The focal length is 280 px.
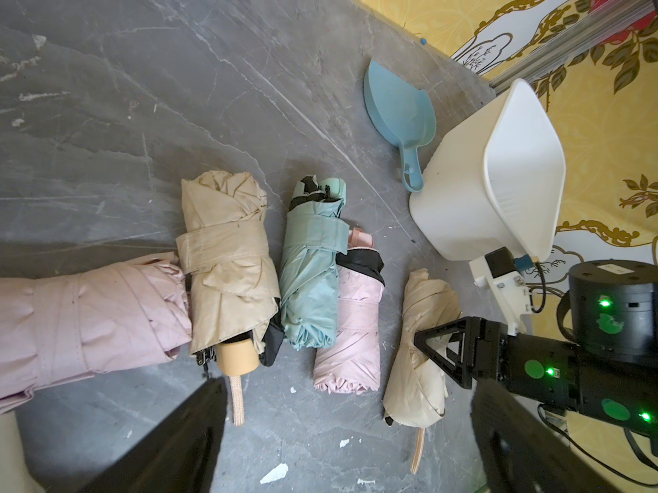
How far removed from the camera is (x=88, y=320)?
18.0 cm

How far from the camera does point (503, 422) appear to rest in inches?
3.00

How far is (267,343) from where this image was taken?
229mm

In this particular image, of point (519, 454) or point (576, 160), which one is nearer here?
point (519, 454)

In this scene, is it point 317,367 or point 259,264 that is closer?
point 259,264

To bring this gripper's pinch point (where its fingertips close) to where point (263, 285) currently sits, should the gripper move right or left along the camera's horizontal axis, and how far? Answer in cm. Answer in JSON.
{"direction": "left", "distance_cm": 5.9}

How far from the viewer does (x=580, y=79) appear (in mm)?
531

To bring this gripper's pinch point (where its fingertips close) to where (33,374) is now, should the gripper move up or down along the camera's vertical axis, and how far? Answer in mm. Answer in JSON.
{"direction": "down", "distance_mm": 19}

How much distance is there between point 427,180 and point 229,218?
0.286m

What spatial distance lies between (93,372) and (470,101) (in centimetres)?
68.9

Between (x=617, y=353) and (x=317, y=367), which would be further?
(x=317, y=367)

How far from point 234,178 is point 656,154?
692 mm

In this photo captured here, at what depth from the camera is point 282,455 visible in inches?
10.82

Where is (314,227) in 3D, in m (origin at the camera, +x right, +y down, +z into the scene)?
(-0.013, -0.017, 0.265)

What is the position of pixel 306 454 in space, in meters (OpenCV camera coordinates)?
(-0.022, 0.197, 0.286)

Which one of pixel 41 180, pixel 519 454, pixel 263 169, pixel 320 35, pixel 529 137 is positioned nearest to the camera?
pixel 519 454

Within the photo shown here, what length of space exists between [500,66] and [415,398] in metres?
0.695

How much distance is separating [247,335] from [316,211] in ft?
0.393

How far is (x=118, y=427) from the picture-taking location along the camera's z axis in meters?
0.221

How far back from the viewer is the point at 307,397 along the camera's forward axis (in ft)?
0.968

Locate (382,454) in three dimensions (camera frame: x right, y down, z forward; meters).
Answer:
(0.064, 0.230, 0.329)

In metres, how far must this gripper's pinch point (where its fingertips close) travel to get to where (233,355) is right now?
0.143

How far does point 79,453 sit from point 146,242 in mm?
147

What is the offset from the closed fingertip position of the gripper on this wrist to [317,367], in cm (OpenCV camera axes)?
(-1.7, 6.7, 18.7)

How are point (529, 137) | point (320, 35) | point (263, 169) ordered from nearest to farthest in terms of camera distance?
1. point (263, 169)
2. point (320, 35)
3. point (529, 137)

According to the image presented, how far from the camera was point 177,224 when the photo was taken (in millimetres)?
259

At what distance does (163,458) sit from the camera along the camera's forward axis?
7.0 cm
